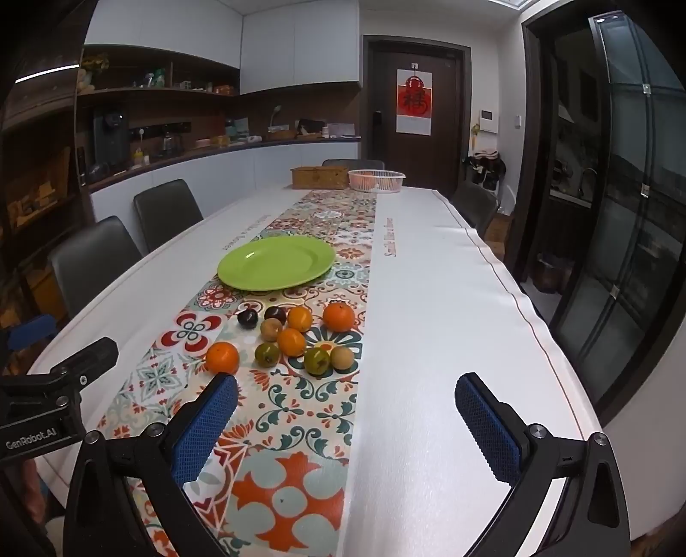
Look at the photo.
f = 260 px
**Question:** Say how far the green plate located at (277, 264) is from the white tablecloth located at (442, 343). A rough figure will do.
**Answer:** about 33cm

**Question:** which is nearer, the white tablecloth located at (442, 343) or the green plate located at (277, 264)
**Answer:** the white tablecloth

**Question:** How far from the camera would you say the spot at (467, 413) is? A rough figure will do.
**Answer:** about 9cm

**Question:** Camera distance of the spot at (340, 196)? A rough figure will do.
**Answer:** about 100cm

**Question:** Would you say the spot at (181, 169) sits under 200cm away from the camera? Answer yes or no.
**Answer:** yes

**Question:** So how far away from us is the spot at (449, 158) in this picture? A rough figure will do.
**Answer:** about 217cm

